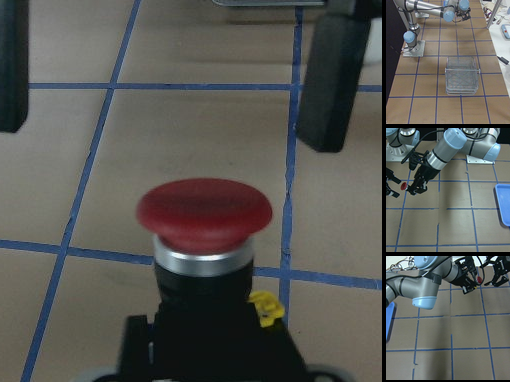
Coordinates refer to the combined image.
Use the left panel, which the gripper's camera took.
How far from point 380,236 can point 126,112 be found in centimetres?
32.9

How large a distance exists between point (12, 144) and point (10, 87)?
1.659 feet

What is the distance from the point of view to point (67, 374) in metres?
0.444

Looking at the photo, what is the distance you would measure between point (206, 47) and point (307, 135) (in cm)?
51.3

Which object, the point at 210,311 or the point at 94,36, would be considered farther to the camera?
the point at 94,36

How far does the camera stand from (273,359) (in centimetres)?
13.3

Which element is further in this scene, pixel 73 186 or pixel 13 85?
pixel 73 186

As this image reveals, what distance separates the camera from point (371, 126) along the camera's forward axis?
0.531 meters

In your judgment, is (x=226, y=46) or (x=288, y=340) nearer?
(x=288, y=340)

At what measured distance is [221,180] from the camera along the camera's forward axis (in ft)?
0.459

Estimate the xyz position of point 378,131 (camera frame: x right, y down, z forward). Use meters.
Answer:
(0.209, -0.067, 0.527)

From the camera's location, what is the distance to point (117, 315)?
0.466m

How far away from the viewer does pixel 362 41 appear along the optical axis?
4.88 inches

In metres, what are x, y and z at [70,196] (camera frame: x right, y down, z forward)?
(-0.142, 0.007, 0.541)

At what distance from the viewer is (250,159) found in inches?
20.92

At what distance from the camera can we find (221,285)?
0.131 metres

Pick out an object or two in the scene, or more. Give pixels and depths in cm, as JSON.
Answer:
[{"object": "red cap", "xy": [204, 211], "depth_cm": 12.7}]

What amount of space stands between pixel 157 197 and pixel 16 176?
481 mm
